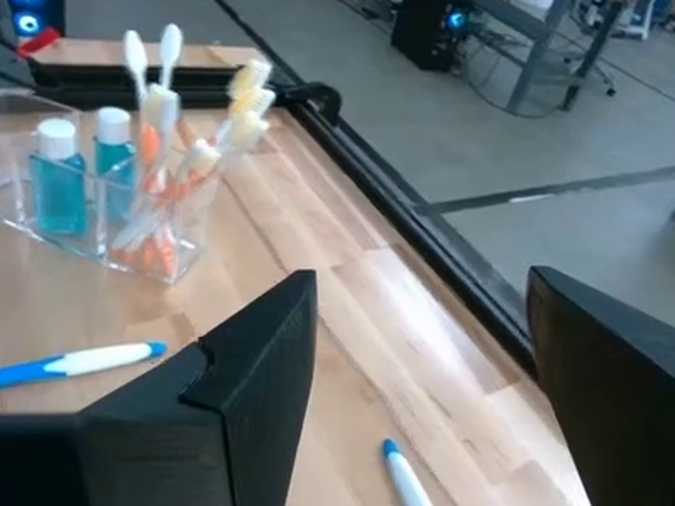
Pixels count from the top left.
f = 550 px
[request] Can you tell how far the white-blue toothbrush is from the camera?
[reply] It's about 33.9 centimetres away.
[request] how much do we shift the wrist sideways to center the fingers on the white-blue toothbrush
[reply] About 19.4 centimetres left.
